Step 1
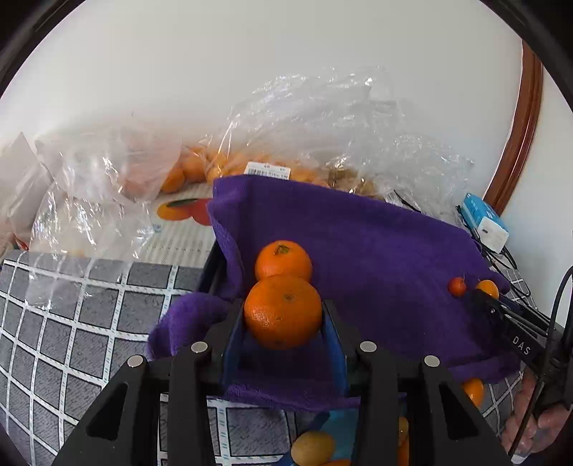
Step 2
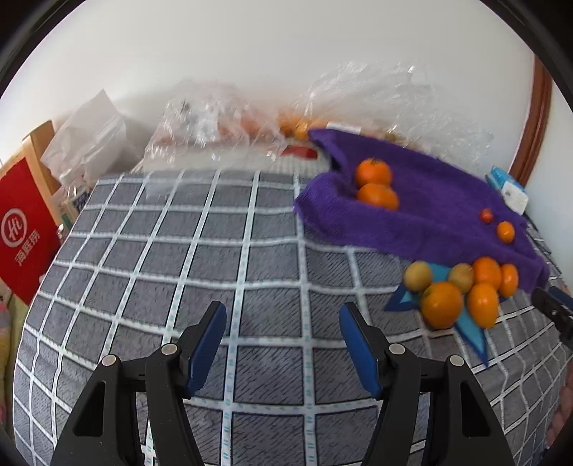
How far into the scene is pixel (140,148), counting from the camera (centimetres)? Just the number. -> 38.2
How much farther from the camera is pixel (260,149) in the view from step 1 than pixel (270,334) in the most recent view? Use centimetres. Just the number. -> 15.0
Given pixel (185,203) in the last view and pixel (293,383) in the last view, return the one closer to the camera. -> pixel (293,383) in the last view
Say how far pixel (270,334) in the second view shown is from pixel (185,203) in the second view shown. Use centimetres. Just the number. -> 14.7
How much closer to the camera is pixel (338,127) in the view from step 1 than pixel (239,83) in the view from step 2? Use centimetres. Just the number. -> 5.7
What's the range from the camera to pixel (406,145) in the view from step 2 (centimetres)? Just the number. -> 30.5
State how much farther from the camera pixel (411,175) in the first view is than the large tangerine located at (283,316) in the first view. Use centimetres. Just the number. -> 20.6
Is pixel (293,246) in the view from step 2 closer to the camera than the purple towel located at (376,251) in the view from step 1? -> Yes
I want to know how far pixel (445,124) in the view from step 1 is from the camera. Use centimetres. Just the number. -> 30.3
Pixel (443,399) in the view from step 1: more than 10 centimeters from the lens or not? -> No
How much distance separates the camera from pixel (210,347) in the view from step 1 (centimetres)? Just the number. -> 7.5
